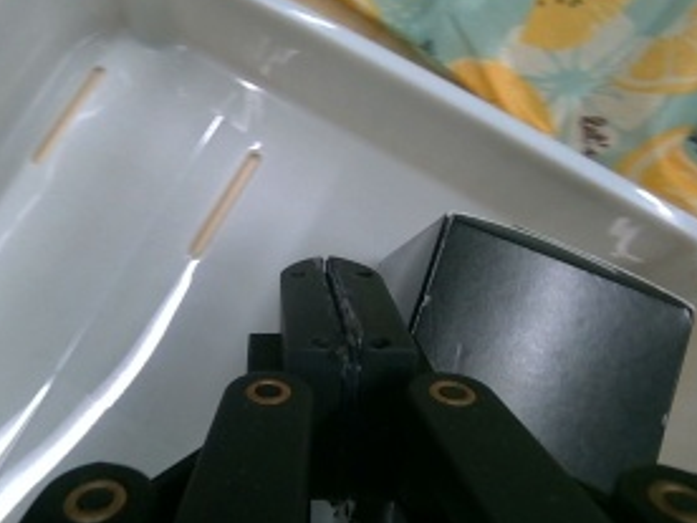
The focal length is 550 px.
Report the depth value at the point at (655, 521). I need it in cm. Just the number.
5.8

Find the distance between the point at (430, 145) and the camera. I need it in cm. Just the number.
14.7

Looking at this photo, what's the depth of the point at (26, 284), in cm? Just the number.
14.3

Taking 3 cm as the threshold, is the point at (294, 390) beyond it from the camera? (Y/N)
Y.

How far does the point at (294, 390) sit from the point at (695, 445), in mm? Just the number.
113

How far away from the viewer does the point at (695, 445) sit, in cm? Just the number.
13.9

